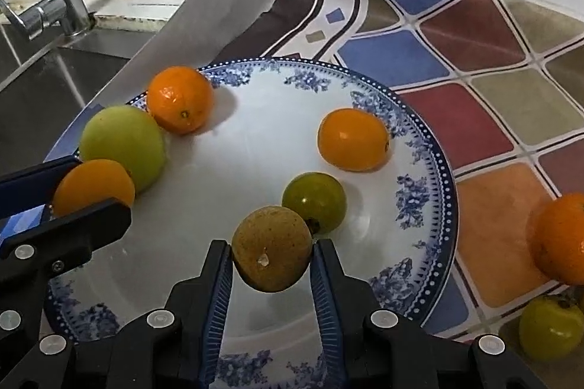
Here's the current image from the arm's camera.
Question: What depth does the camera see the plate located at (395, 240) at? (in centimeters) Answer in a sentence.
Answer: The camera is separated from the plate located at (395, 240) by 14.9 cm.

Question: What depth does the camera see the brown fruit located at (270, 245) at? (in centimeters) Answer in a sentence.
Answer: The camera is separated from the brown fruit located at (270, 245) by 11.0 cm.

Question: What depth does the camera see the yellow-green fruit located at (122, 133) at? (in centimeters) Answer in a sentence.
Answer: The camera is separated from the yellow-green fruit located at (122, 133) by 17.6 cm.

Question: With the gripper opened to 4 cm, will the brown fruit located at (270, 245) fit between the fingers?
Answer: yes

